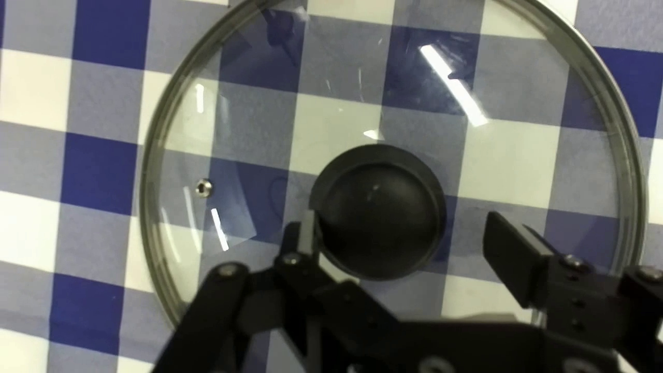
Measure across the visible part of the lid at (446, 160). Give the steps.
Actual size ≈ 25.4 cm
Endpoints: (143, 162), (639, 159)
Apparent size = sqrt((639 - 143)^2 + (162 - 159)^2) = 496 px
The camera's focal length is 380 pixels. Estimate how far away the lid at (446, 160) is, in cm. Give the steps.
Distance = focal length * actual size / apparent size = 380 * 25.4 / 496 = 19.5 cm
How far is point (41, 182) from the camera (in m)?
0.22
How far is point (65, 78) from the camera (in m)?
0.22
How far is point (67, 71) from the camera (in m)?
0.22
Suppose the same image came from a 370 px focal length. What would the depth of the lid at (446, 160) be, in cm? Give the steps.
Distance = focal length * actual size / apparent size = 370 * 25.4 / 496 = 18.9 cm
